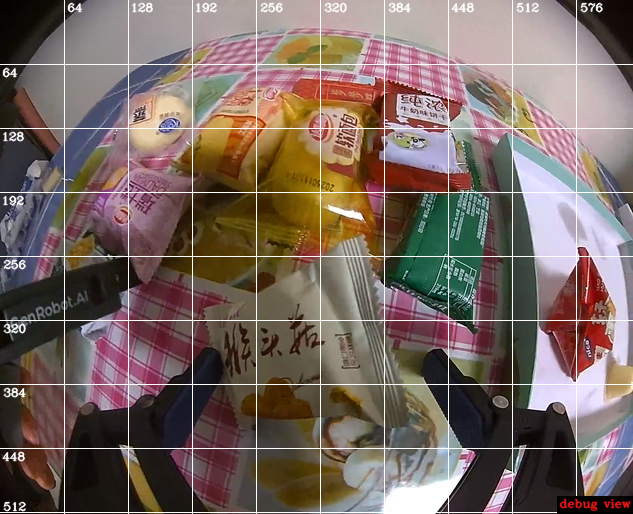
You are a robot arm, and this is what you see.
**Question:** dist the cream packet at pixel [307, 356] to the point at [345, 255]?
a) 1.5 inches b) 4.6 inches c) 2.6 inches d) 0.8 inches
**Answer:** a

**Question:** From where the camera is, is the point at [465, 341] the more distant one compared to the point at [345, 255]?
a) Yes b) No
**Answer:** a

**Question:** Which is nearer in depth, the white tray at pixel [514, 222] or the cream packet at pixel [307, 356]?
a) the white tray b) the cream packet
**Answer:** b

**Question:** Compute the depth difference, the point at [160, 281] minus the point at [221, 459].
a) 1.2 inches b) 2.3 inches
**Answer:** a

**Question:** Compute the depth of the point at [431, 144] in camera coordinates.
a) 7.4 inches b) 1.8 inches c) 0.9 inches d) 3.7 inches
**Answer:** d

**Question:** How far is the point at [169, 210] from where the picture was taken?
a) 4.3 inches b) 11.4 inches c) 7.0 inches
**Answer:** a

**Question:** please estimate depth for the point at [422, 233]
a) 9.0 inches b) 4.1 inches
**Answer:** b

